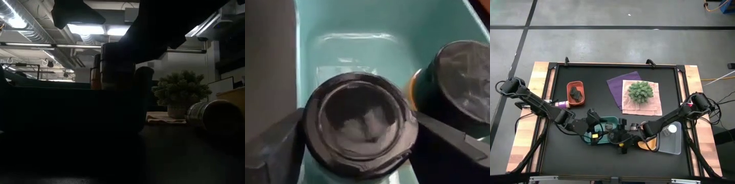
How distant is the spot at pixel 266,83 from the teal tray at pixel 320,3? Give it in mm. No need to be exact. Reply in plain English. -> Roughly 96 mm in a straight line.
Of the spot at pixel 414,50 and the spot at pixel 468,14, which lies nearer to the camera? Reply in plain English. -> The nearer one is the spot at pixel 468,14.
Of the two, the teal tray at pixel 320,3 and the spot at pixel 339,167, which one is farther back? Reply in plain English. -> The teal tray at pixel 320,3 is the more distant one.
What's the depth to the spot at pixel 287,167? Give it in mm. No need to be exact. Reply in plain English. -> Estimated at 71 mm.
Which one is more in the foreground, the spot at pixel 440,127 or the spot at pixel 273,69? Reply in plain English. -> Closer: the spot at pixel 440,127
What's the camera depth reading for the spot at pixel 266,83? Give it in mm. No need to be exact. Reply in plain English. -> Roughly 199 mm.
